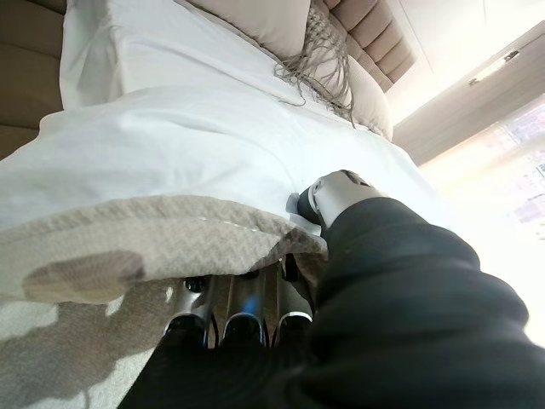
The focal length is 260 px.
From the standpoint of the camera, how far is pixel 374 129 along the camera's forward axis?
50.36 inches

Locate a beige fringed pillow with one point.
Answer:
[264,22]

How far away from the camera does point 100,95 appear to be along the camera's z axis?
34.3cm
